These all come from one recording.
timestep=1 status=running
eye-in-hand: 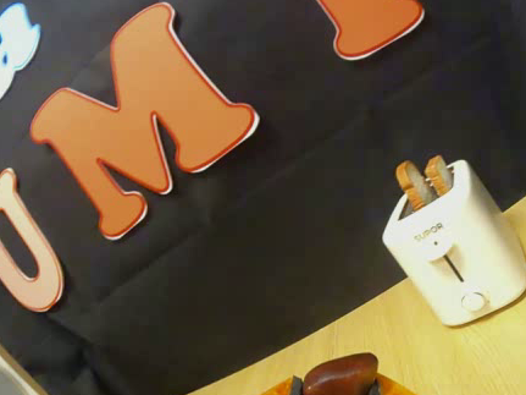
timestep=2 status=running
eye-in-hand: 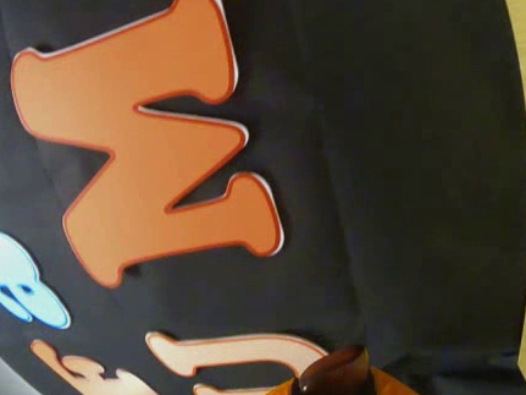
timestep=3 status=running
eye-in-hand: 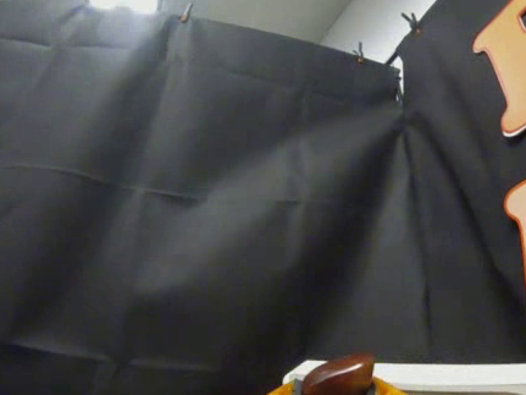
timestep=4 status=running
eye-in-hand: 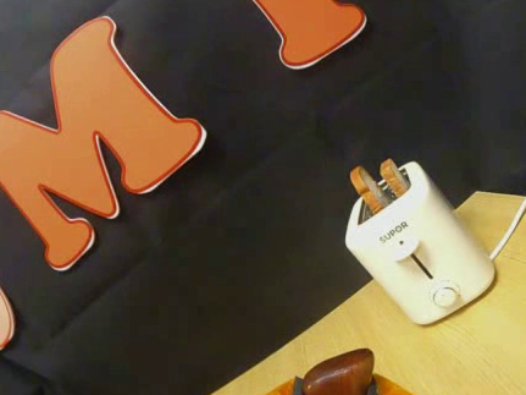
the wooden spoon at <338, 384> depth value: 11.5 centimeters
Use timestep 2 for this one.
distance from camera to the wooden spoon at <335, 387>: 11.4 centimeters
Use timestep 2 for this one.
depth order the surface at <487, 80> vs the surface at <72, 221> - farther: the surface at <72, 221>
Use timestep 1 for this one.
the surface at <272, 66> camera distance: 55.8 centimeters
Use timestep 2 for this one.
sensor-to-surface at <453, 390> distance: 69.8 centimeters
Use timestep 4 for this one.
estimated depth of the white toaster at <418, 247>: 39.3 centimeters
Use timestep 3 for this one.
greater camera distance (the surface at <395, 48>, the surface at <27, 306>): the surface at <395, 48>
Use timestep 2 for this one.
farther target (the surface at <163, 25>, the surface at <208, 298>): the surface at <208, 298>
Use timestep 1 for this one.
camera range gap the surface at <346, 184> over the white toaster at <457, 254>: 21.1 centimeters
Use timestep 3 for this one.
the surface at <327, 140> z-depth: 99.5 centimeters
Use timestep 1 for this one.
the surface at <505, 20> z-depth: 46.9 centimeters
